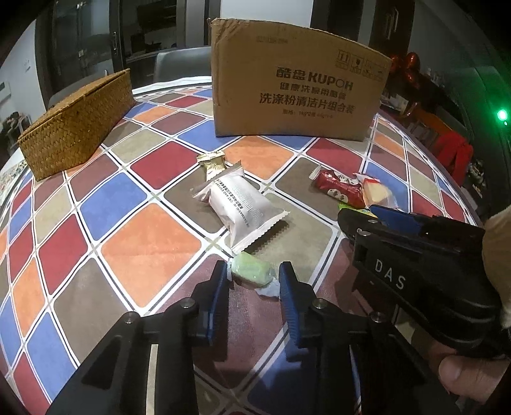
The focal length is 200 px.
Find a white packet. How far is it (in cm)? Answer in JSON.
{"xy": [245, 212], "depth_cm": 13.3}
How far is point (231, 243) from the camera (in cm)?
13.5
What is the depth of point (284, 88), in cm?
18.7
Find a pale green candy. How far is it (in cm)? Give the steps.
Pixel: (252, 270)
Edge pixels: (231, 260), (272, 279)
Apparent size = √((272 − 231)² + (279 − 260)²) = 45 px
Physical size ≈ 2.8 cm
Distance = focal length × physical size / apparent size = 200 × 2.8 / 45 = 12.4 cm
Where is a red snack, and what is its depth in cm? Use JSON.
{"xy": [336, 185], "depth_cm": 16.7}
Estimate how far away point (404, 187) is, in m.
0.21
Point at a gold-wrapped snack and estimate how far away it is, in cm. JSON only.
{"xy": [213, 163], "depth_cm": 18.3}
